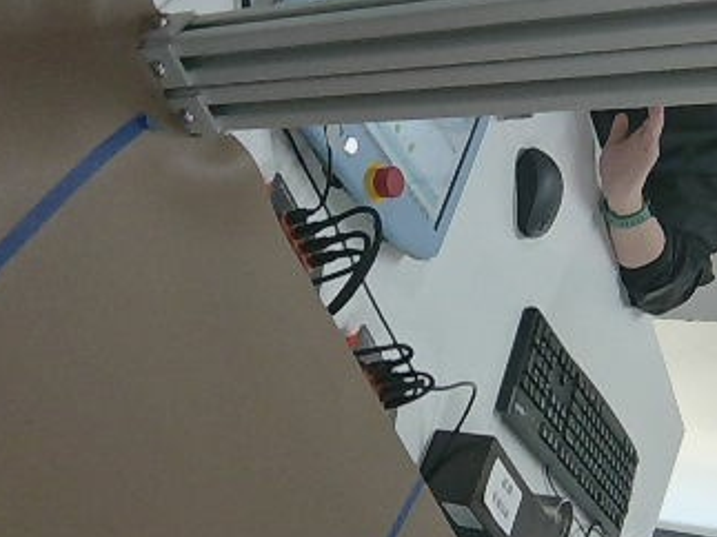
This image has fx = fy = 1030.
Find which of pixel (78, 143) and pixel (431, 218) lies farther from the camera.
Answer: Pixel (431, 218)
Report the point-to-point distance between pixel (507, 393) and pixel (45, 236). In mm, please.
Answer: 735 millimetres
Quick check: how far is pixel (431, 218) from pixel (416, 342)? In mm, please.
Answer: 126 millimetres
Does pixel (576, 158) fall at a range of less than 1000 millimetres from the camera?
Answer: No
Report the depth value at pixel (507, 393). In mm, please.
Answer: 1170 millimetres
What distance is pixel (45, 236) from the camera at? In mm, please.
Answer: 532 millimetres
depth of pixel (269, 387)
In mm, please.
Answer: 677 millimetres
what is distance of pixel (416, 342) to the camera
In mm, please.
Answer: 1017 millimetres
